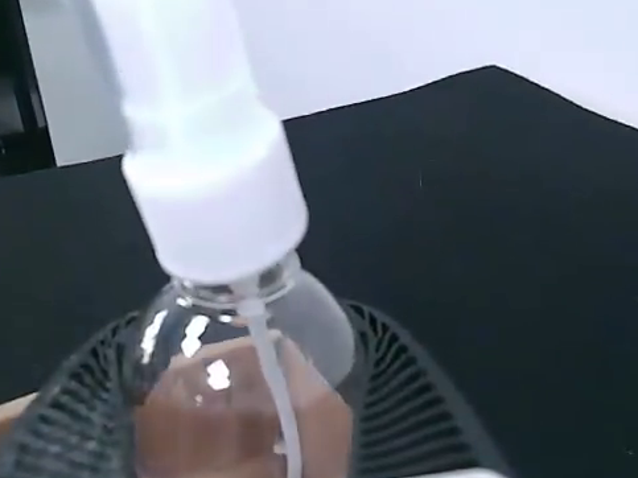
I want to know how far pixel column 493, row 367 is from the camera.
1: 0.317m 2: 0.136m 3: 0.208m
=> 3
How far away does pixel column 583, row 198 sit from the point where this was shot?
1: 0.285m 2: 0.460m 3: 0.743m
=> 1
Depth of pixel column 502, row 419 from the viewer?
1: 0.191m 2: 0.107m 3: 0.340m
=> 1
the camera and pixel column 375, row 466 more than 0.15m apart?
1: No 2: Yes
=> 1
